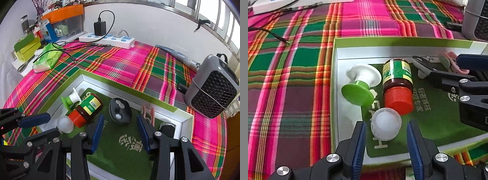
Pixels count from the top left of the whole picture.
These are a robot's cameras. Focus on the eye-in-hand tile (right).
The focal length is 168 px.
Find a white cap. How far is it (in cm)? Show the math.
Position in the image: (386, 123)
Opposite edges: (378, 138), (392, 109)
Span in pixels = √((392 − 378)² + (138 − 109)²) = 32 px
True span ≈ 3.0 cm
Depth = focal length × true span ÷ span in pixels = 168 × 3.0 ÷ 32 = 15.8 cm
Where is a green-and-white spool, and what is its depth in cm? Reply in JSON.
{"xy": [359, 83], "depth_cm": 15.8}
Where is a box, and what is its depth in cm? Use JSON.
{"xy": [342, 50], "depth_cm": 20.2}
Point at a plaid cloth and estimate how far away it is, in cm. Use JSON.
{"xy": [277, 88], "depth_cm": 17.3}
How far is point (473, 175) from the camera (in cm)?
6.4
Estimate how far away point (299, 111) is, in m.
0.159
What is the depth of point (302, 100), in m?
0.168
